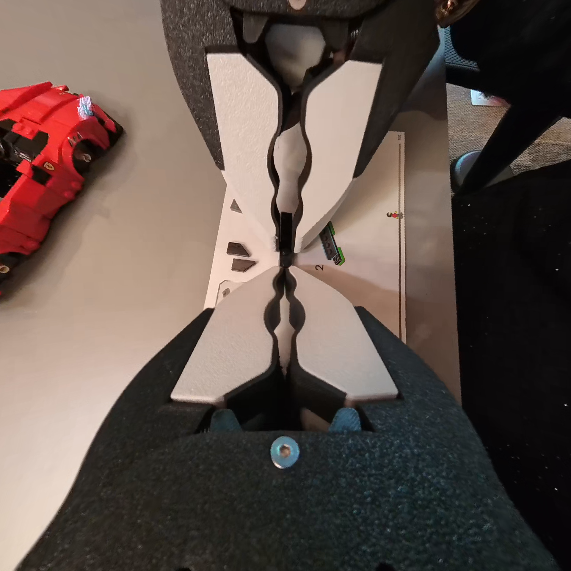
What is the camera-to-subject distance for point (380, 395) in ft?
0.210

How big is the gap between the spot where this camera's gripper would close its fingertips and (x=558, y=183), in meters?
0.231

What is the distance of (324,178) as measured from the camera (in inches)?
4.51

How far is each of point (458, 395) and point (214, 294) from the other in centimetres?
15.7

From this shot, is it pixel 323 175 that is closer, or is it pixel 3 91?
pixel 323 175

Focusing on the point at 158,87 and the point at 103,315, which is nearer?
the point at 103,315

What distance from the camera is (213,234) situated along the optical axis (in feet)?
0.537

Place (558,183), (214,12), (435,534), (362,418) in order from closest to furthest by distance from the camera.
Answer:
(435,534) < (362,418) < (214,12) < (558,183)

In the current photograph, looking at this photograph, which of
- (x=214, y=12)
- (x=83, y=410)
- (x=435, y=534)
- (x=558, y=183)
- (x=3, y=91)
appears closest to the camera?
(x=435, y=534)

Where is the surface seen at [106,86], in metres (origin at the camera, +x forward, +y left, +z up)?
(0.194, 0.145, 0.161)

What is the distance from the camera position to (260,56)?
98 mm

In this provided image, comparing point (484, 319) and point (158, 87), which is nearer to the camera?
point (484, 319)

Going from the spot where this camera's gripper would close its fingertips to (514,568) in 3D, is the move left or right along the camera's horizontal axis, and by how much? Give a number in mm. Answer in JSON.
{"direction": "right", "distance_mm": 35}

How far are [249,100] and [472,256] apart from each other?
0.188 m

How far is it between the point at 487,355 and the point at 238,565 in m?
0.183

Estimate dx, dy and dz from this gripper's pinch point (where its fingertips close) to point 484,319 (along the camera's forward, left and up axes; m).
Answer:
(0.018, -0.135, -0.031)

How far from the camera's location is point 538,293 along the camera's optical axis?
6.24 inches

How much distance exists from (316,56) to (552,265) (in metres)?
0.195

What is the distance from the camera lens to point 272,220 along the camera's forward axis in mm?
129

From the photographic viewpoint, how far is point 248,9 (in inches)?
3.04

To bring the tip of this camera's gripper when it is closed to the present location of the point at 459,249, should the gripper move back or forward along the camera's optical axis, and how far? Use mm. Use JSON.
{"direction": "forward", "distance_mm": 47}

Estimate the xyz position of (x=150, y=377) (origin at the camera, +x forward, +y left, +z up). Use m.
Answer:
(0.070, 0.039, -0.027)

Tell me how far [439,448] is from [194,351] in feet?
0.230

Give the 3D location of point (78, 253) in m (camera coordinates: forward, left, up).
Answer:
(0.161, 0.139, 0.021)

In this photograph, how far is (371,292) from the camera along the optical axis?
153mm

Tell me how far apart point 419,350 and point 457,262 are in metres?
0.087

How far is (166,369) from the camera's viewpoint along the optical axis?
0.237ft
